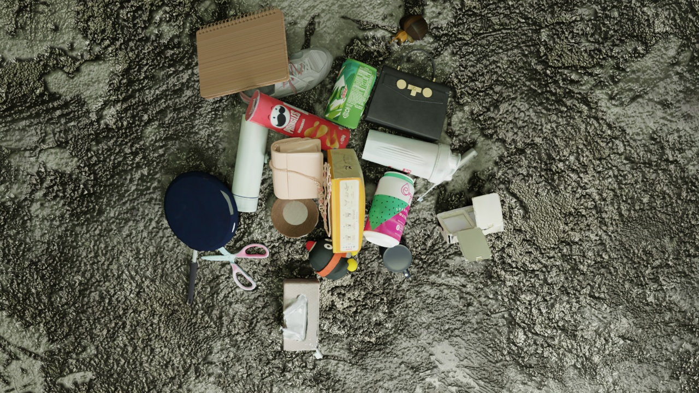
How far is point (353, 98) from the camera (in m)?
1.110
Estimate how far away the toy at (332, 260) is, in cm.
122.2
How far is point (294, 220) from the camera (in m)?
1.216
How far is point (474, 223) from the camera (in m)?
1.105
